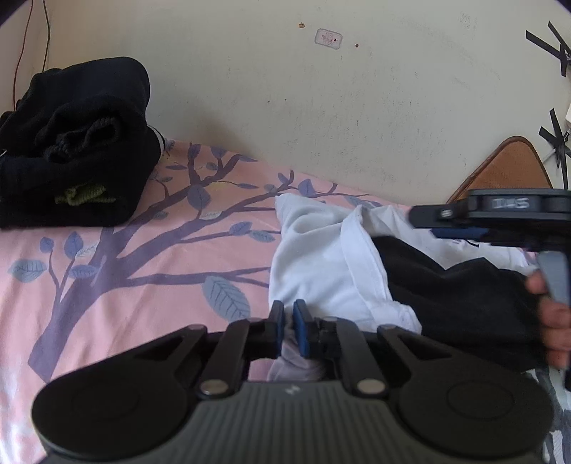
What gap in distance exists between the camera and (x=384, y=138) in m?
0.34

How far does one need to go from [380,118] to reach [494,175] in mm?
227

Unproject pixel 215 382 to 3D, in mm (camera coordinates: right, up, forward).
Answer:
(-20, -36, 61)

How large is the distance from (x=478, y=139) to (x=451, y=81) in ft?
0.34

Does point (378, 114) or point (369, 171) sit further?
point (369, 171)

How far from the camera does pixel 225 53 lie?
281mm

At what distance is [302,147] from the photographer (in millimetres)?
361

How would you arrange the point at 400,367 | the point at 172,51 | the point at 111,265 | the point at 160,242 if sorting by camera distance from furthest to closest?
the point at 172,51
the point at 160,242
the point at 111,265
the point at 400,367

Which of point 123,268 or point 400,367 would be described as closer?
point 400,367

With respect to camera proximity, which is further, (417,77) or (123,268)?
(417,77)

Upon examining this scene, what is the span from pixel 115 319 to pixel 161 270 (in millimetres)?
52

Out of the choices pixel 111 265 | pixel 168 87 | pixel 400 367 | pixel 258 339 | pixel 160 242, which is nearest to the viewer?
pixel 400 367

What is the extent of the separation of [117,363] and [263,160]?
1.153 feet

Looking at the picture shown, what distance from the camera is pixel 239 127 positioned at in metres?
0.35

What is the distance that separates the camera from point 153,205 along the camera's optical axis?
9.34 inches

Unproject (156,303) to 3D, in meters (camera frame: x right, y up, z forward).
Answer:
(-0.085, -0.038, 0.150)

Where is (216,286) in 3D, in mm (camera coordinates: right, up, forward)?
(-52, -29, 176)

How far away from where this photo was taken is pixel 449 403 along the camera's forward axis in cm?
4.7

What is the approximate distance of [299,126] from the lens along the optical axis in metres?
0.34

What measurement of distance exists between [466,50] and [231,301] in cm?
44.2

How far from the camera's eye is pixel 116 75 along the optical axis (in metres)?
0.18

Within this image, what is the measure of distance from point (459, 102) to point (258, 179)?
320mm

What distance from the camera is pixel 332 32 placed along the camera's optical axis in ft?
0.85
